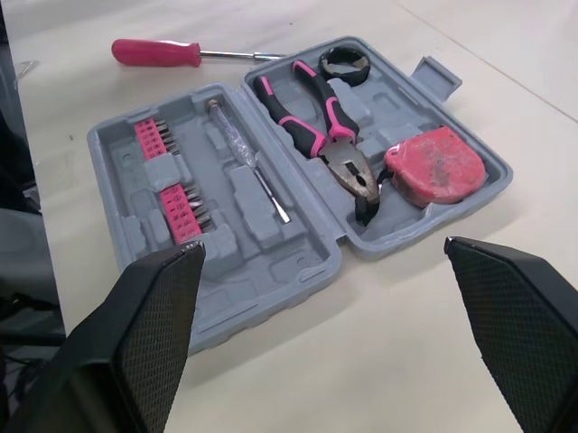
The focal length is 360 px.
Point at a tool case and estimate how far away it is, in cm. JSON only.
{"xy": [265, 265], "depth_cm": 21.6}
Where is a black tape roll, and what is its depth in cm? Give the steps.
Pixel: (331, 60)
Edges: (319, 58), (368, 71)
Size in the image = √((368 - 319)² + (71 - 58)²) = 51 px
Physical size ≈ 4.5 cm
Depth = focal length · physical size / size in the image = 360 · 4.5 / 51 = 31.8 cm
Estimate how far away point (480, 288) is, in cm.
8.4
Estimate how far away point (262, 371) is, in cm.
19.3
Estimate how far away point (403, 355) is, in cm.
19.4
